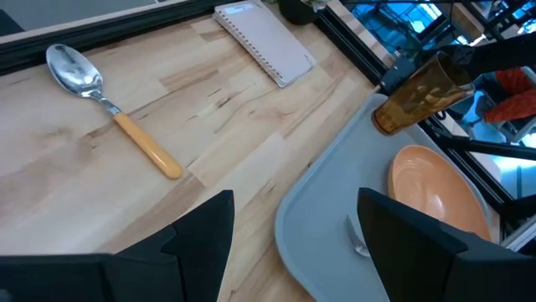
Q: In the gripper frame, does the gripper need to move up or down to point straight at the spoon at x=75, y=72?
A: up
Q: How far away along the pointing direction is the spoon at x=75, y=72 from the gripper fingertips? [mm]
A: around 212 mm
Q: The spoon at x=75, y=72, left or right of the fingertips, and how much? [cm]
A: left by 23 cm
